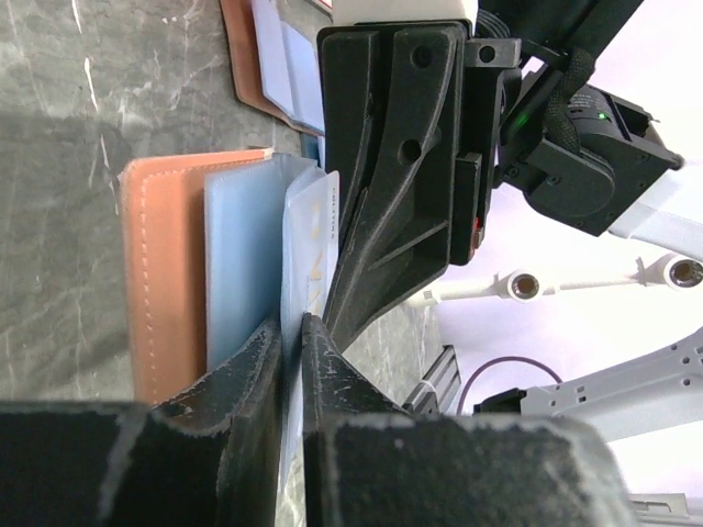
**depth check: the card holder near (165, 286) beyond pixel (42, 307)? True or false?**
False

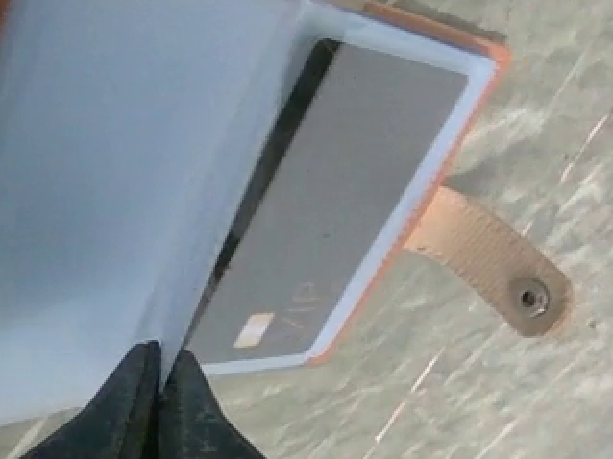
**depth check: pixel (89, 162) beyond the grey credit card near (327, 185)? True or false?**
False

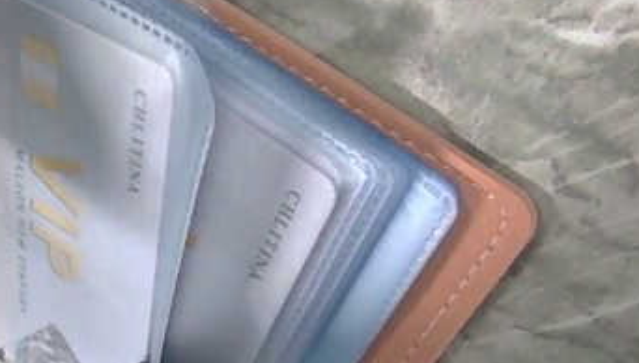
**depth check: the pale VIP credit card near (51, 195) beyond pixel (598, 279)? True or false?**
True

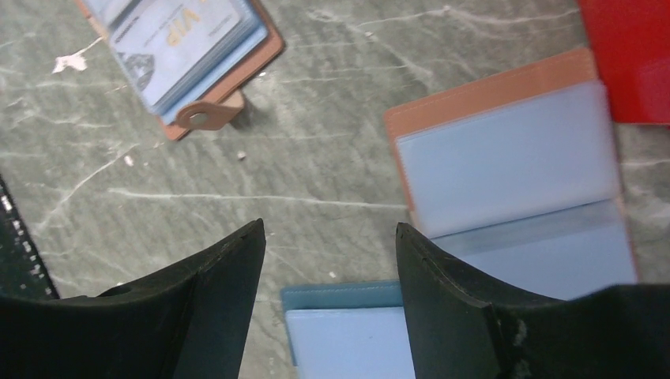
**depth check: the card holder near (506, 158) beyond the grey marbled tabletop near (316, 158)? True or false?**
False

